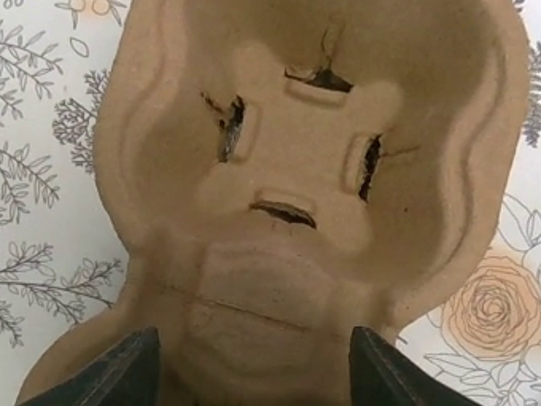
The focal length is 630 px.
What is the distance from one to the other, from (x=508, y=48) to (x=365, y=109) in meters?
0.050

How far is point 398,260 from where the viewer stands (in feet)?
0.553

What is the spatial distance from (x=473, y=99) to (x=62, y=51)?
151mm

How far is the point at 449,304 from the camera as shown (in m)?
0.228

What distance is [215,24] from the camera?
7.12 inches

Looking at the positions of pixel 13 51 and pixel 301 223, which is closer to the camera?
pixel 301 223

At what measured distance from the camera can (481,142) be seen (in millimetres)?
161

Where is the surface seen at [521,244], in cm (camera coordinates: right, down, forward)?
(9.3, 1.6, 23.2)

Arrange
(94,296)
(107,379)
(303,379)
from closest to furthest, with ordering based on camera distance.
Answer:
(107,379)
(303,379)
(94,296)

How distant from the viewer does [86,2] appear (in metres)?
0.240

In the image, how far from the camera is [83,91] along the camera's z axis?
0.235m

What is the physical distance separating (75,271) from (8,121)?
2.40 inches

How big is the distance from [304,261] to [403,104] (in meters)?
0.071

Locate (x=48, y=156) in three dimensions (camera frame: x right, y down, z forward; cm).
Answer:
(-8.2, -1.7, 23.1)

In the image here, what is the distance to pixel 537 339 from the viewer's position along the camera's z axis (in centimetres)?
22.7

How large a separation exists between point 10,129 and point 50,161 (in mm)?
19

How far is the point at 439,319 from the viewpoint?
22.7 cm

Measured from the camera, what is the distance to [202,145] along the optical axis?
0.612 feet

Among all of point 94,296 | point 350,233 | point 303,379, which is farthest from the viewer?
point 94,296

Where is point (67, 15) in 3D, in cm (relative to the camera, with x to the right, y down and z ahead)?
(-7.6, -7.0, 23.9)

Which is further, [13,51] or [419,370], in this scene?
[13,51]

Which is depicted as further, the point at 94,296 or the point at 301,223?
the point at 94,296

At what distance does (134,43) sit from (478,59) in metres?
0.089
